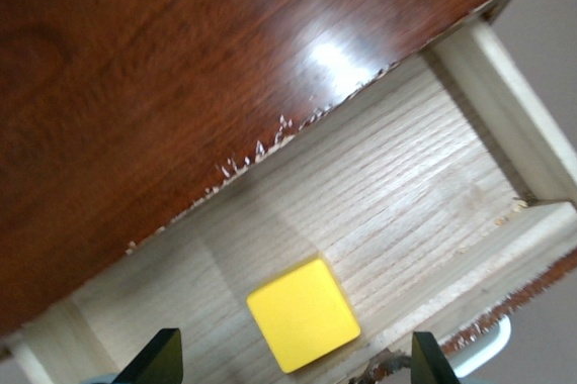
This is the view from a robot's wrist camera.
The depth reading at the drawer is 272 millimeters.
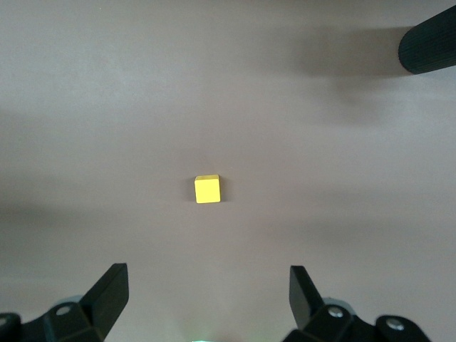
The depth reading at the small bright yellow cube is 558 millimeters.
